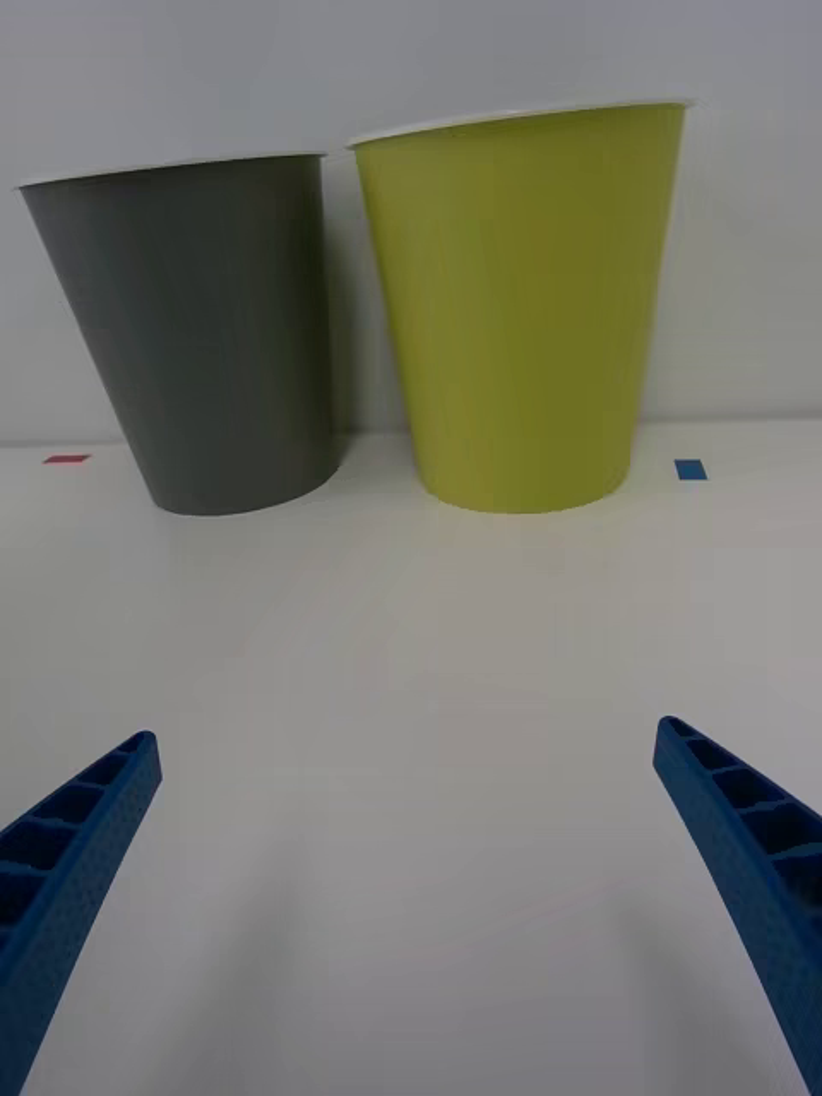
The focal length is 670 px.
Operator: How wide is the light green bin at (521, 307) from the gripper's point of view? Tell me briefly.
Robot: 0.171m wide.
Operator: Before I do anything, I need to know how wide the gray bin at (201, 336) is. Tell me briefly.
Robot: Close to 0.164m.
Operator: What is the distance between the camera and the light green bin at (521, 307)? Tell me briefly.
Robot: Its depth is about 0.381m.
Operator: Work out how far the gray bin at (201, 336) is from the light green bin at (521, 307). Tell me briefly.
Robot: Around 0.200m, point to point.
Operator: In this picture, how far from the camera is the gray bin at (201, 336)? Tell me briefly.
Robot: 0.423m, roughly.
